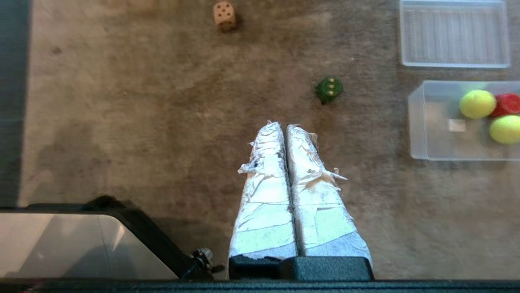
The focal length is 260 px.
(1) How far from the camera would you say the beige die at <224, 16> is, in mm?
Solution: About 637 mm
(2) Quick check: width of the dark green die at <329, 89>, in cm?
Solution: About 6 cm
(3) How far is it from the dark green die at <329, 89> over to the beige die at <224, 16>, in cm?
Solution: About 31 cm
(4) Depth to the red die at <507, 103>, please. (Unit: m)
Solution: About 0.62 m
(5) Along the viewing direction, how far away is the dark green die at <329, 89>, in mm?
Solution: About 611 mm
